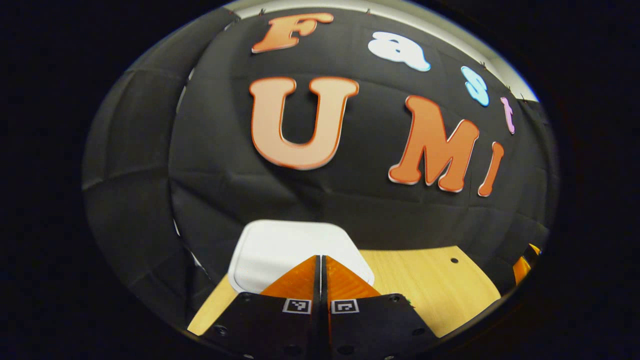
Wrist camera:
1. Estimate the distance from the camera to the spot at pixel (376, 220). (in meters) Leave out the unit.
0.557
2. Estimate the distance from the camera to the spot at pixel (264, 160). (in meters) Leave out the unit.
0.510
3. Estimate the distance from the camera to the spot at pixel (224, 235). (in meters) Leave out the unit.
0.598
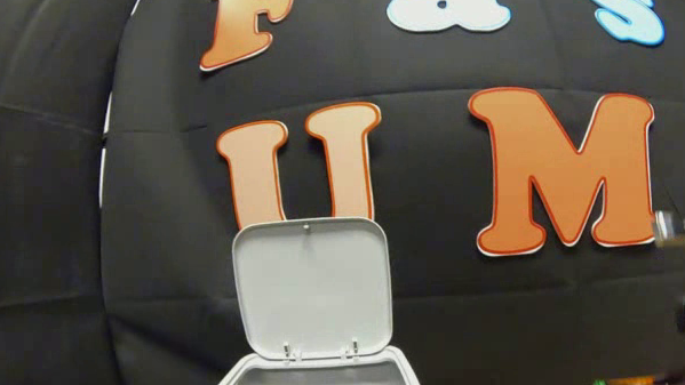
4. Estimate the distance from the camera to the spot at pixel (166, 338). (in meters) Leave out the unit.
0.704
5. Estimate the distance from the camera to the spot at pixel (262, 174). (in meters) Leave out the unit.
0.699
6. Estimate the distance from the camera to the spot at pixel (103, 159). (in meters) Leave out the unit.
0.739
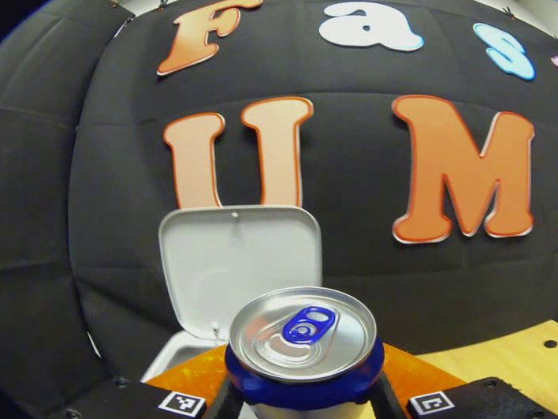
7. Estimate the distance from the camera to the spot at pixel (338, 238). (in meters) Leave out the unit.
0.464
8. Estimate the distance from the camera to the spot at pixel (177, 268). (in meters) Leave out the unit.
0.307
9. Estimate the distance from the camera to the spot at pixel (461, 184). (in meters) Leave out the unit.
0.398
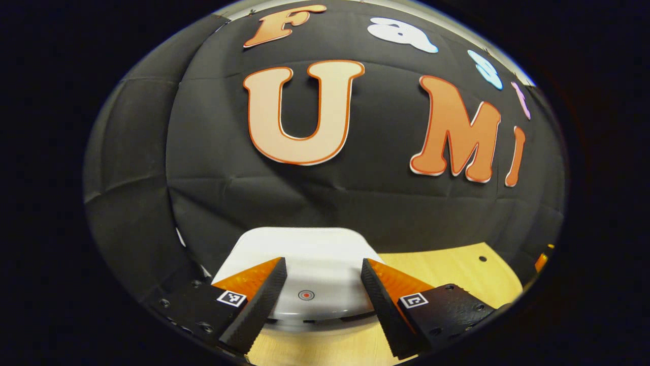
10. Estimate the distance from the camera to the spot at pixel (302, 226). (in meters) Leave out the unit.
0.540
11. Estimate the distance from the camera to the spot at pixel (349, 108). (in meters) Leave out the unit.
0.344
12. Estimate the distance from the camera to the spot at pixel (256, 164). (in meters) Leave out the unit.
0.462
